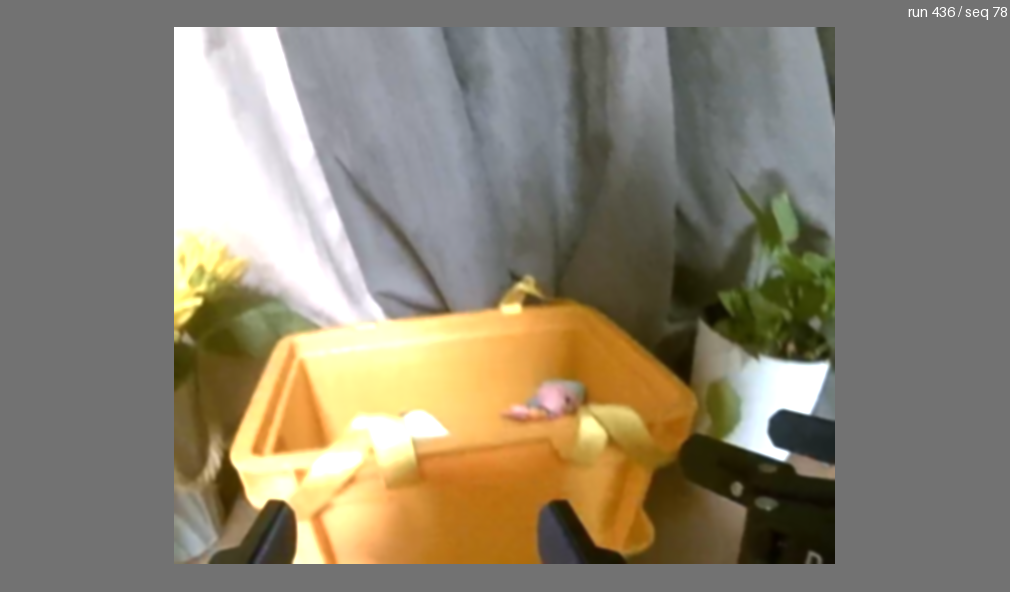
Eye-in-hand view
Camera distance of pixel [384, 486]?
Estimated at 22 cm.

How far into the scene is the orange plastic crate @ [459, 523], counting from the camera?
About 26 cm from the camera.

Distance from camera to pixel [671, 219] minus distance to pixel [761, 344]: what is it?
By about 9 cm.

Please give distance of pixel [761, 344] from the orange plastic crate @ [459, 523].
About 27 cm apart.

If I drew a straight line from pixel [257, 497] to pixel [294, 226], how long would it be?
Around 24 cm, point to point.

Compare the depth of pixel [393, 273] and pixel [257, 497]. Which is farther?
Looks like pixel [393, 273].

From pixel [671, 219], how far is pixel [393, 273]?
Just about 29 cm.

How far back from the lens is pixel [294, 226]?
Around 36 cm.

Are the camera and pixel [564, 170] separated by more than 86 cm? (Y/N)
N

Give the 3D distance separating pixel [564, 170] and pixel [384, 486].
It comes to 33 cm.

